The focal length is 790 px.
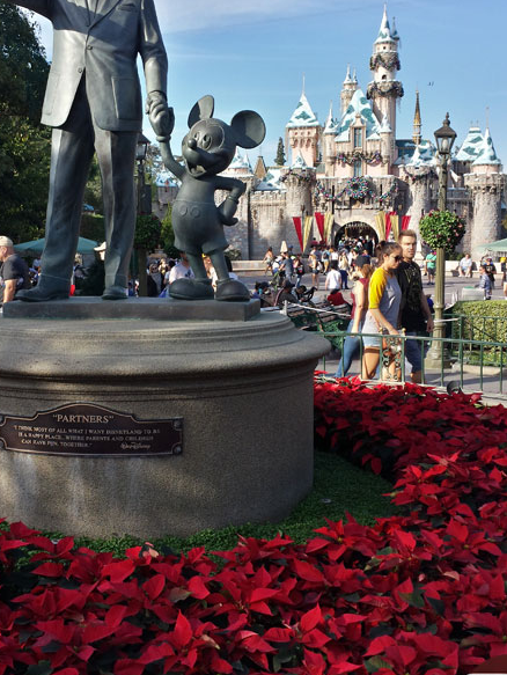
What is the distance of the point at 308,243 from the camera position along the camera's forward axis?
211ft

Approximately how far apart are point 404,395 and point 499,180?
7550 centimetres

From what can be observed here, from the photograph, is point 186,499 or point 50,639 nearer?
point 50,639

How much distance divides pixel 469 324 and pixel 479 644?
1285cm

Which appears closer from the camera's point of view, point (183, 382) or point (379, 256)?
point (183, 382)

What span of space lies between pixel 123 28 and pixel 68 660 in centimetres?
379

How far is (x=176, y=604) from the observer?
309 centimetres

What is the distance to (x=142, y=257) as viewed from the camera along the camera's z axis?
15390 millimetres

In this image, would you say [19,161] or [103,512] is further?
[19,161]

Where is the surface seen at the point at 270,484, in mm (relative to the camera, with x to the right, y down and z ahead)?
(89, 797, 4359)

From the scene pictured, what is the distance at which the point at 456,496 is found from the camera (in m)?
4.12

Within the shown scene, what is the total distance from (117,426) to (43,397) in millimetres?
413

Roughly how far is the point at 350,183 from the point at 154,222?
209ft

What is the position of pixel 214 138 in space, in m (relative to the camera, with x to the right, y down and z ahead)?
(-0.24, -1.24, 4.88)

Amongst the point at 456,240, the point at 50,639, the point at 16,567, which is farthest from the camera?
the point at 456,240

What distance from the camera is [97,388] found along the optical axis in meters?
3.88

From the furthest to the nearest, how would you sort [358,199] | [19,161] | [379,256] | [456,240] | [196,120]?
[358,199], [19,161], [456,240], [379,256], [196,120]

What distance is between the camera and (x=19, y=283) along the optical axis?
9.59 meters

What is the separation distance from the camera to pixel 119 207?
522 centimetres

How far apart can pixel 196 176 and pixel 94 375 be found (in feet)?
5.62

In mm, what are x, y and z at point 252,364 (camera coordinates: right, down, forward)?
(-4, 133, 4019)

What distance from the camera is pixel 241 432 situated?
4.18m

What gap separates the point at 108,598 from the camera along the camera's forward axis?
3.01 m
